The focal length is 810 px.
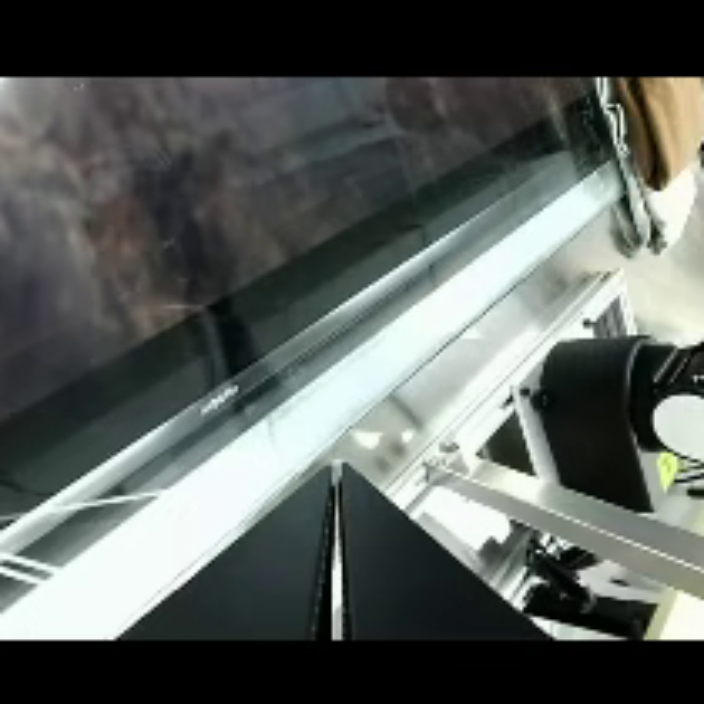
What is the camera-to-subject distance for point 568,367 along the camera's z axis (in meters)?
0.64

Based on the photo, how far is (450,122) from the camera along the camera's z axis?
61.1 cm

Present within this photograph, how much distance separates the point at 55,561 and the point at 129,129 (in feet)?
0.68

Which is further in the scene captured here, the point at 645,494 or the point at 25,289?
the point at 645,494

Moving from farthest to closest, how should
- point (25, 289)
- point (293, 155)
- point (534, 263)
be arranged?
point (534, 263)
point (293, 155)
point (25, 289)

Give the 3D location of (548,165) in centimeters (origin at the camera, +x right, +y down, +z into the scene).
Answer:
(17.4, -16.6, 72.4)

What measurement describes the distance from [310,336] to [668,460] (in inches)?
13.44

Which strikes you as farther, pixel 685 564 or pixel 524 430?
pixel 524 430

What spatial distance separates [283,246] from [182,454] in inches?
5.49

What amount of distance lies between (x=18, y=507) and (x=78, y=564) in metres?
0.04

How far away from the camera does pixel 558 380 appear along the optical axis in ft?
2.11

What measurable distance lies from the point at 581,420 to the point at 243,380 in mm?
305

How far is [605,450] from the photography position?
2.052 feet

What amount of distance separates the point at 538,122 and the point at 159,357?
0.45 metres

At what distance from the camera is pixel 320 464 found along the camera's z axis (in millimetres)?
480

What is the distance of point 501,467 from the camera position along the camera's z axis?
1.632 feet

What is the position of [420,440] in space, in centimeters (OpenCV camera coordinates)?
(4.7, 6.1, 55.4)

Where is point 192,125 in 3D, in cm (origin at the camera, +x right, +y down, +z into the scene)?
(-8.3, -11.8, 42.0)

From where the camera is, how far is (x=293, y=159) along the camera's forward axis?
0.48m

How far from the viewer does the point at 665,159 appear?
2.627ft

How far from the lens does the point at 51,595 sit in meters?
0.34

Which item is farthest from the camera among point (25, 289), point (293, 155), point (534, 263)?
point (534, 263)

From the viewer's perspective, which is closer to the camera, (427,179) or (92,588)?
(92,588)
